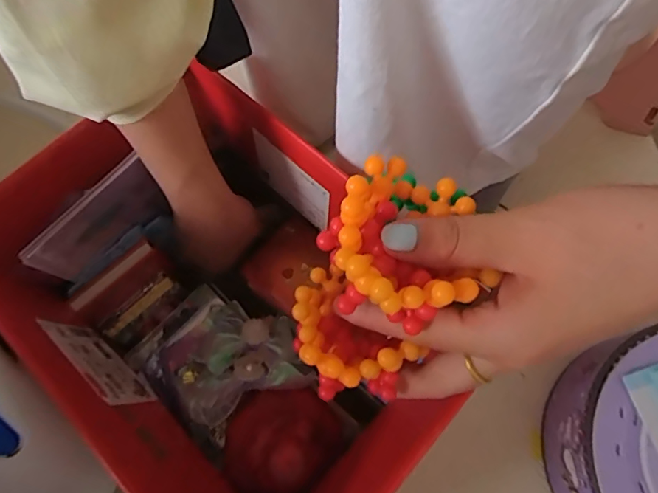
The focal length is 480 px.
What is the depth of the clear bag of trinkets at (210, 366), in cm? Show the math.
Edge pixels: (170, 410), (288, 317)
True size ≈ 10.9 cm
Apparent size = √((288 - 170)² + (410 - 317)²) = 150 px
Depth = focal length · true size / apparent size = 480 · 10.9 / 150 = 34.9 cm
